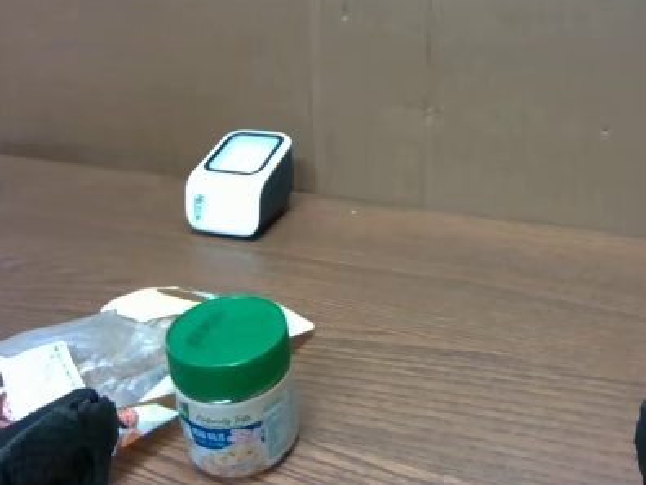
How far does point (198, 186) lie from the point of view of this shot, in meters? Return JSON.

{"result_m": 0.591}

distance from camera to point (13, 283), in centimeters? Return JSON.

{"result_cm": 53.3}

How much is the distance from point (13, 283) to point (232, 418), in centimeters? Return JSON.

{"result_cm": 34.8}

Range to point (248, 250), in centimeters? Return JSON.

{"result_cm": 57.1}

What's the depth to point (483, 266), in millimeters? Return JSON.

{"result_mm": 511}

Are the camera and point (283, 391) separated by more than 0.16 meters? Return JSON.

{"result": true}

